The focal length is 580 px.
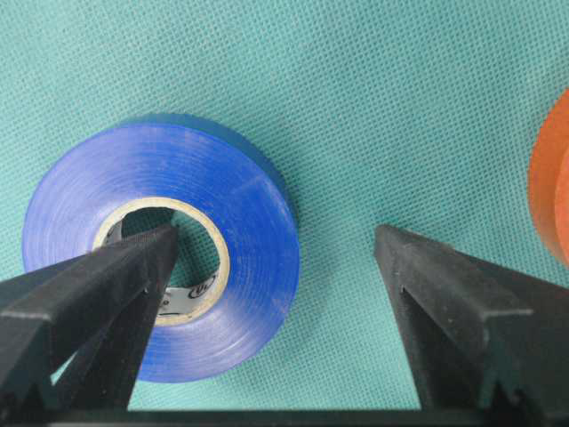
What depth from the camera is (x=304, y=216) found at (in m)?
0.166

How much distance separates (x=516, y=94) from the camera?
156 mm

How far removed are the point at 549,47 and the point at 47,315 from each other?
0.138 metres

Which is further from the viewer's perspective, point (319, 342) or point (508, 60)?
point (319, 342)

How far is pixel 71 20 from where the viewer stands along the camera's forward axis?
15.0 centimetres

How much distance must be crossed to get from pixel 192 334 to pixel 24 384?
0.079m

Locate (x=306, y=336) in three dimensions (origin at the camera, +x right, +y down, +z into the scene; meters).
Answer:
(0.008, 0.035, 0.178)

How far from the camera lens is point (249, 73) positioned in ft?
0.507

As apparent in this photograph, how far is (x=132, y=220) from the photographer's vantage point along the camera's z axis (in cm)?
16.4

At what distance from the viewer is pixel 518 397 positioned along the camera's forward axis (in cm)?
8.2

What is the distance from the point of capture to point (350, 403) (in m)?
0.186

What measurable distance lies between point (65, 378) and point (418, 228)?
102 millimetres

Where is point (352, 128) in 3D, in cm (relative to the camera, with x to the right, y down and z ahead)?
(1.9, -2.6, 15.9)

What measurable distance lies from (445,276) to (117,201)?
84mm

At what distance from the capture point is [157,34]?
151mm

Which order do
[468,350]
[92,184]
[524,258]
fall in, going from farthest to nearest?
[524,258] → [92,184] → [468,350]

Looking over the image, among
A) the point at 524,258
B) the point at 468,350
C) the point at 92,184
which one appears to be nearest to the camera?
the point at 468,350

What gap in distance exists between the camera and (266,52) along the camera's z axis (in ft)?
0.501

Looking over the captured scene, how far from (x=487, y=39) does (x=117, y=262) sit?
109mm

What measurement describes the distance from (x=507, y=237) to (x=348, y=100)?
6.2cm

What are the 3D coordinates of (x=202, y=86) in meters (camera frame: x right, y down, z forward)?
(-0.021, -0.036, 0.156)

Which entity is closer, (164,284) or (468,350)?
(468,350)
